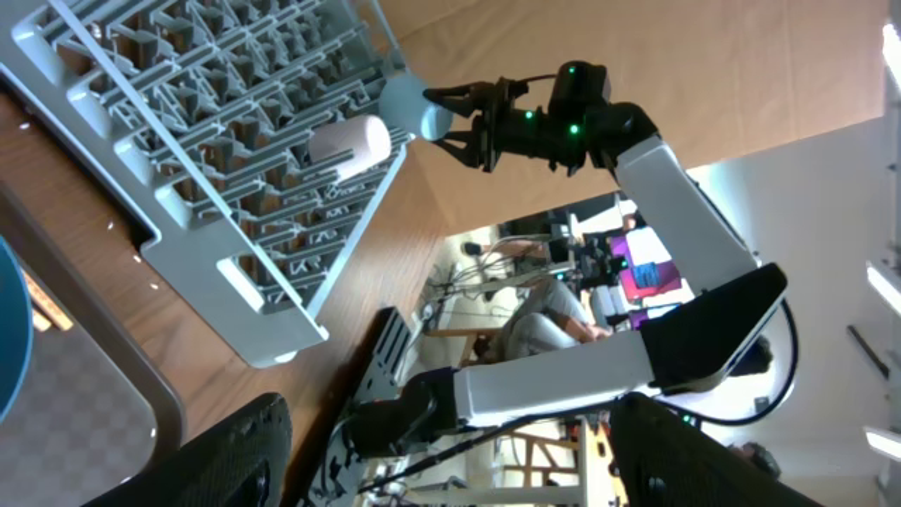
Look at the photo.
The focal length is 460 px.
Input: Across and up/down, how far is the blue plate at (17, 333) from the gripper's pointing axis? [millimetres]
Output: left: 247 mm, down: 81 mm
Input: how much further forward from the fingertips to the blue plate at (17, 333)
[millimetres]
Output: 139 mm
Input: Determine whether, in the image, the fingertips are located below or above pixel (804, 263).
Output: below
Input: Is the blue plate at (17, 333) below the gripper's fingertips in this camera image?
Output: no
